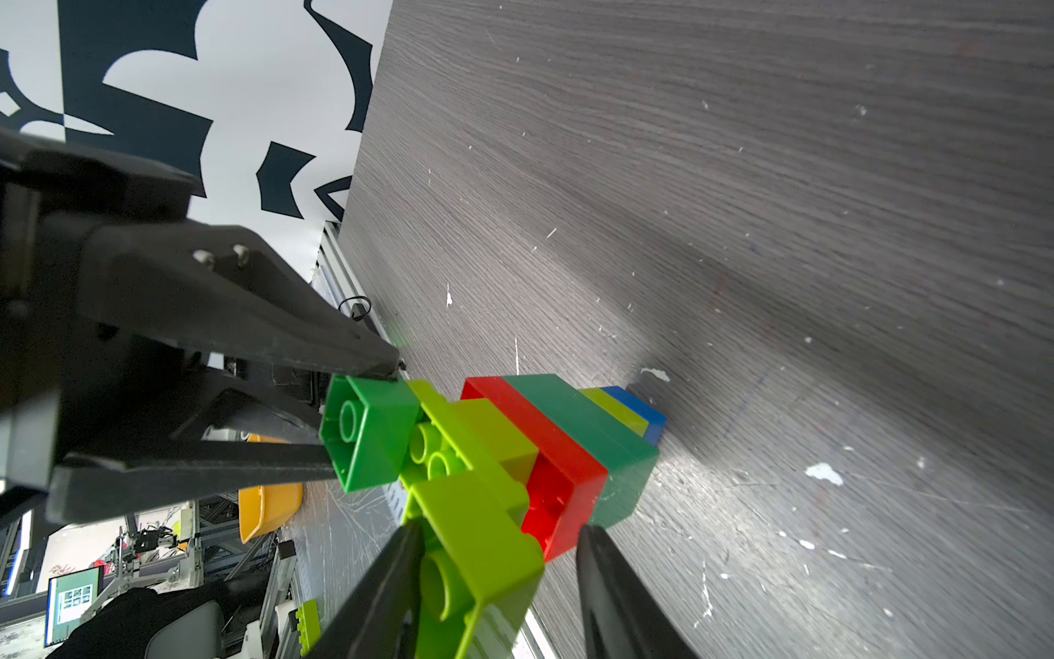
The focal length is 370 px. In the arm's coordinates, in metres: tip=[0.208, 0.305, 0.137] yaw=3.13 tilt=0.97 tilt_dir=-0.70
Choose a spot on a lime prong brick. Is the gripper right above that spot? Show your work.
Lime prong brick: pixel (484, 542)
Spot straight below the gripper: (519, 539)
Error right in the picture ≈ 0.005 m (measured in the arm's xy plane; from this camera angle, the point appears left of the landing spot)
Error up in the picture ≈ 0.005 m
Picture right, in the arm's axes = (cos(yaw), sin(yaw)) = (cos(3.13), sin(3.13)) = (-1.000, 0.012)
Picture up, in the arm's axes = (-sin(yaw), cos(yaw)) = (-0.012, -1.000)
Move = error right × picture right + error up × picture up = 0.005 × (-1.000, 0.012) + 0.005 × (-0.012, -1.000) = (-0.005, -0.005) m
Target = tip + move = (0.208, 0.305) + (-0.005, -0.005) = (0.203, 0.300) m
Distance to move = √((-0.005)² + (-0.005)²) = 0.007 m
Lined up (within 0.02 m)? 0.007 < 0.02, so yes
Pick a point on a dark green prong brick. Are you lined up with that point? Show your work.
Dark green prong brick: pixel (371, 440)
Spot straight below the gripper: (519, 539)
Error right in the picture ≈ -0.045 m
Error up in the picture ≈ 0.019 m
Picture right, in the arm's axes = (cos(yaw), sin(yaw)) = (cos(3.13), sin(3.13)) = (-1.000, 0.012)
Picture up, in the arm's axes = (-sin(yaw), cos(yaw)) = (-0.012, -1.000)
Move = error right × picture right + error up × picture up = -0.045 × (-1.000, 0.012) + 0.019 × (-0.012, -1.000) = (0.045, -0.020) m
Target = tip + move = (0.208, 0.305) + (0.045, -0.020) = (0.253, 0.285) m
Distance to move = √(0.045² + (-0.020)²) = 0.049 m
Lined up (within 0.02 m)? 0.049 ≥ 0.02, so no
